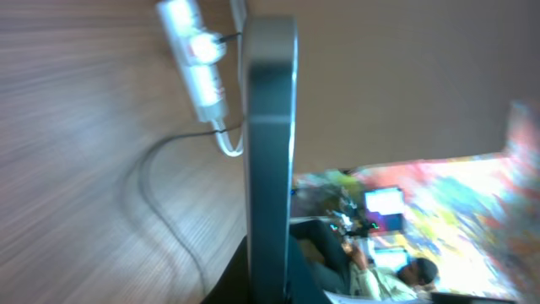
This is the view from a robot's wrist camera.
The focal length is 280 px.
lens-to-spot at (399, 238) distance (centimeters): 272
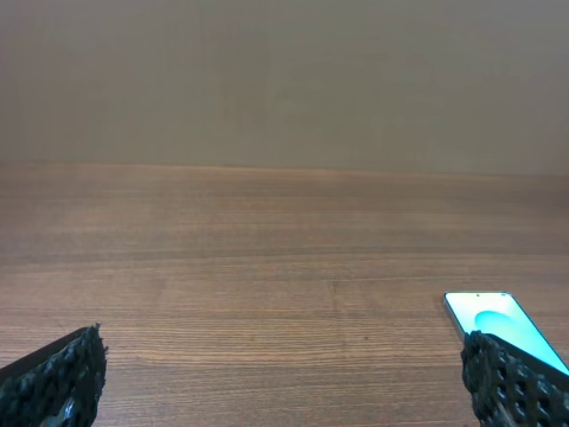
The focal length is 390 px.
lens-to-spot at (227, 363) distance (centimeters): 30
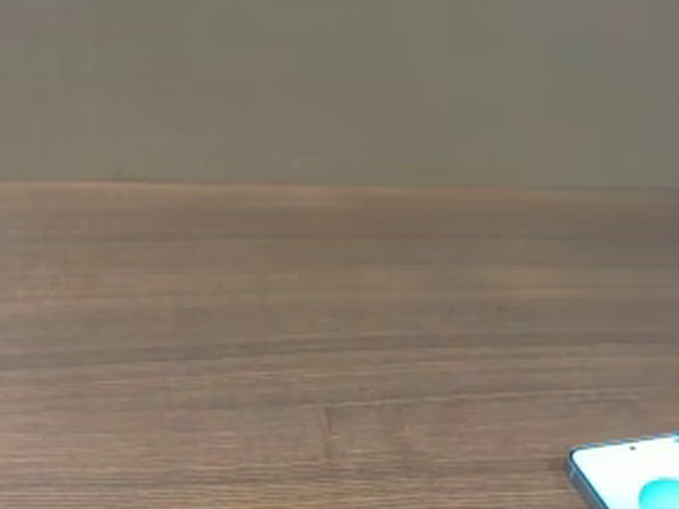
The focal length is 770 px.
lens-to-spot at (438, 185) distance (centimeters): 66
